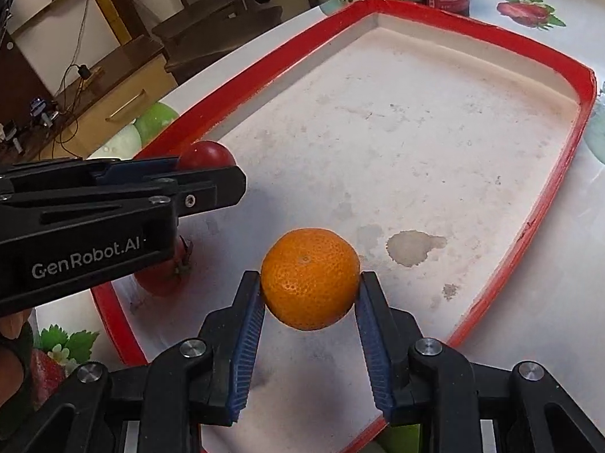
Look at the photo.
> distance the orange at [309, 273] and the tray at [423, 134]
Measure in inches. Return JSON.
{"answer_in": 5.1}
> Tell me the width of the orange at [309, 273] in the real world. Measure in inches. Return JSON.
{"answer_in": 1.3}
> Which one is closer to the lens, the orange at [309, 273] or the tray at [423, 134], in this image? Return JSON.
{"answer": "orange"}
